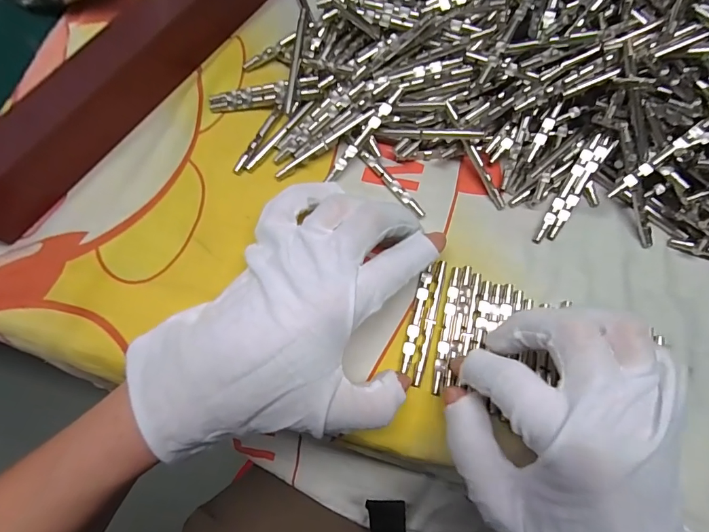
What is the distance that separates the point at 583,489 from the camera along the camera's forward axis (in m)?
0.139

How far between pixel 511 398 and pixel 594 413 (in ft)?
0.091

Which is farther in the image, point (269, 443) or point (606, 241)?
point (269, 443)

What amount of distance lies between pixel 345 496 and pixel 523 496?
0.160 metres

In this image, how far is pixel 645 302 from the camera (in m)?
0.220

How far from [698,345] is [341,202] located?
20.5 centimetres

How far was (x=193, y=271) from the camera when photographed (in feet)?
0.731

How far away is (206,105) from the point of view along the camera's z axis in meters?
0.248

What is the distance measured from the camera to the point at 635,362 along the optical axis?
154 mm

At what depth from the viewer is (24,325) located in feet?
0.693

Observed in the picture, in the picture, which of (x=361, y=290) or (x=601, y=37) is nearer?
(x=361, y=290)

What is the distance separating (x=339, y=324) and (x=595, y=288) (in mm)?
150

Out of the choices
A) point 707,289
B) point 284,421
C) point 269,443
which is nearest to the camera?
point 284,421

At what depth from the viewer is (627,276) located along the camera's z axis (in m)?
0.226

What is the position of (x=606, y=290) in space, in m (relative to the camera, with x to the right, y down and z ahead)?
(0.140, 0.013, 0.223)

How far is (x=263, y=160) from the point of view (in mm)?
241

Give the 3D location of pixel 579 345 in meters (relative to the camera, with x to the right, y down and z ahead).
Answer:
(0.086, 0.030, 0.154)

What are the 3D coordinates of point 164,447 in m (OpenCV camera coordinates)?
(-0.079, 0.075, 0.167)

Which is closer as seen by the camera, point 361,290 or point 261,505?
point 361,290

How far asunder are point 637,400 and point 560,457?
0.123 feet

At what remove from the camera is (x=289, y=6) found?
0.266 metres

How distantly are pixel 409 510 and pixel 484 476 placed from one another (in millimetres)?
128

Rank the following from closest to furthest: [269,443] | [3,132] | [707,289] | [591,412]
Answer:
1. [591,412]
2. [3,132]
3. [707,289]
4. [269,443]
